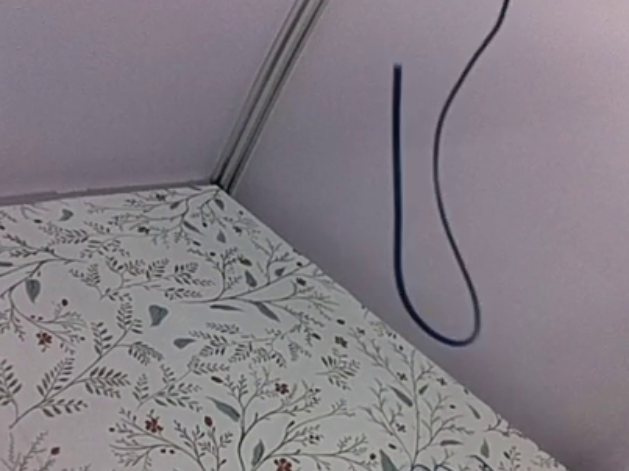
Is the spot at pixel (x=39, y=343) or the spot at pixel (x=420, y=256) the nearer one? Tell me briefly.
The spot at pixel (x=39, y=343), by the look of it.

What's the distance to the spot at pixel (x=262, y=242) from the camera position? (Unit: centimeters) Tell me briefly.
69.5cm, roughly.

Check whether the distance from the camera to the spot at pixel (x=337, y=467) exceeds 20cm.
Yes

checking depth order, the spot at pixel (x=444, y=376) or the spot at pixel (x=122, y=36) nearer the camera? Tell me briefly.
The spot at pixel (x=122, y=36) is closer.

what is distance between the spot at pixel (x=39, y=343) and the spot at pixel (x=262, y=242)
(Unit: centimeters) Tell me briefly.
36.0cm or so.

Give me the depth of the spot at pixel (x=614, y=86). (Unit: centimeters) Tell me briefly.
53.6cm.

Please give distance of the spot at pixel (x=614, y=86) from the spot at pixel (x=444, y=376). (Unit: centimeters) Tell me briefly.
It's about 40.6cm.

